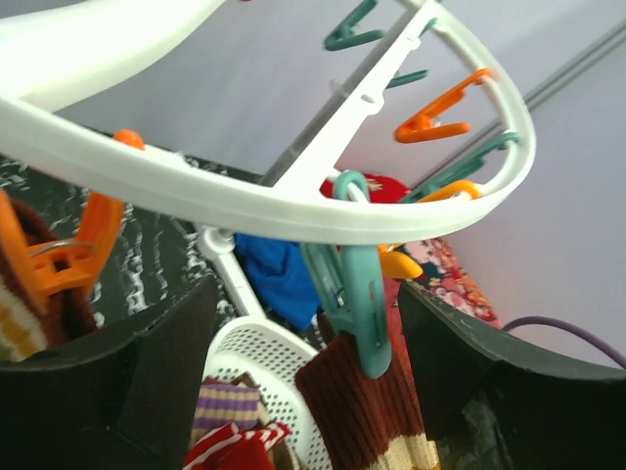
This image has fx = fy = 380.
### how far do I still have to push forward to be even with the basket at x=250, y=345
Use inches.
Estimated 6.3 inches.

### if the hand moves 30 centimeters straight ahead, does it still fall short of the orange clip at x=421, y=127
no

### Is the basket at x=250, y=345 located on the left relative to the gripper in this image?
yes

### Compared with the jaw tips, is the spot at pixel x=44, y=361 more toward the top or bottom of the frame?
The spot at pixel x=44, y=361 is nearer the bottom of the frame than the jaw tips.

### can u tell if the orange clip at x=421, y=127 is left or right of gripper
Right, as far as I can tell.

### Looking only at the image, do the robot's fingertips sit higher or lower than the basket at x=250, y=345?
The robot's fingertips are higher in the image.

